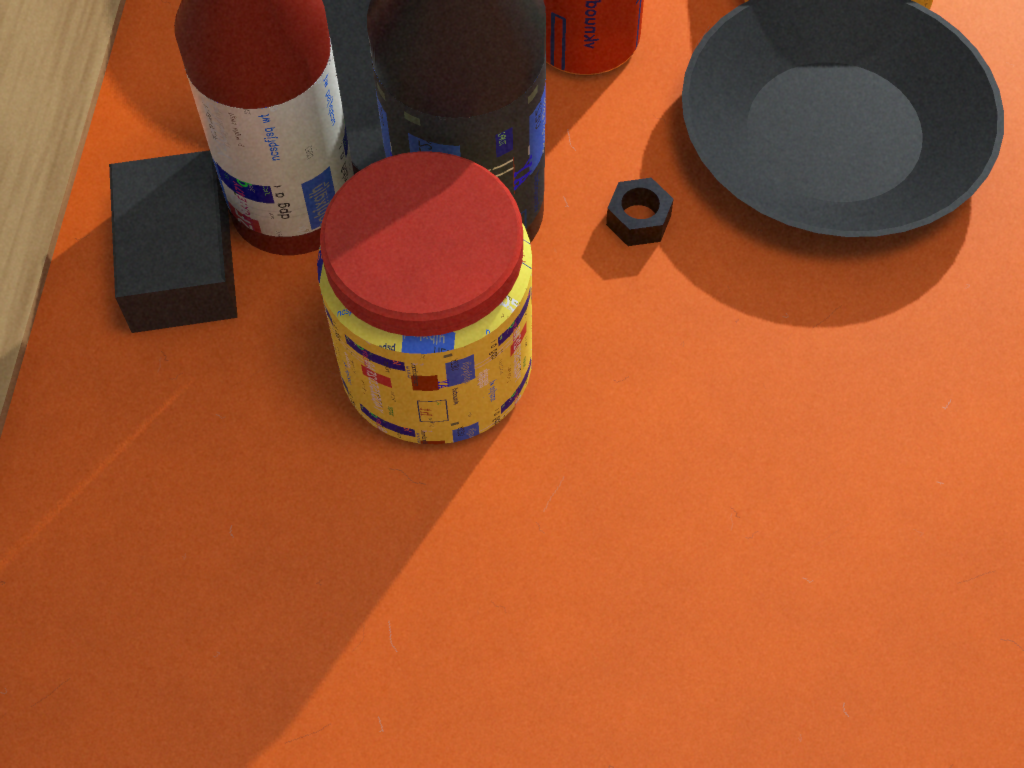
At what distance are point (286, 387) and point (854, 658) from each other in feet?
0.840

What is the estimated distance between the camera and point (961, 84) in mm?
690

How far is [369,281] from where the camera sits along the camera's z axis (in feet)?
1.782

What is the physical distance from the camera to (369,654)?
22.94 inches

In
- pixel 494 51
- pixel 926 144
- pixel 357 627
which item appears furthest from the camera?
pixel 926 144

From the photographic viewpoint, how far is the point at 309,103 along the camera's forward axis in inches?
23.24

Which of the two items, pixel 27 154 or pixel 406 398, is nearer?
pixel 406 398

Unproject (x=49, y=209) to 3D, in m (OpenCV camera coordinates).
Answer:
(-0.207, -0.078, 0.676)

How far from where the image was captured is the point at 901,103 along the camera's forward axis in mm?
701

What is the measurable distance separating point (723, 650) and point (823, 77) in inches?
11.20

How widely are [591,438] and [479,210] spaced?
119 mm

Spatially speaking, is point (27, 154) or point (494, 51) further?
point (27, 154)

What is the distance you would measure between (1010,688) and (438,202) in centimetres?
28.3

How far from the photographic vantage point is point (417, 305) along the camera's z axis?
0.538m

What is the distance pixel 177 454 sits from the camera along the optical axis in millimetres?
624

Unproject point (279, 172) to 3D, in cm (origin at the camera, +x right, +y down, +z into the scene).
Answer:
(-9.5, -8.6, 61.6)

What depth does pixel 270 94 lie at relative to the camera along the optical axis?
1.883 ft
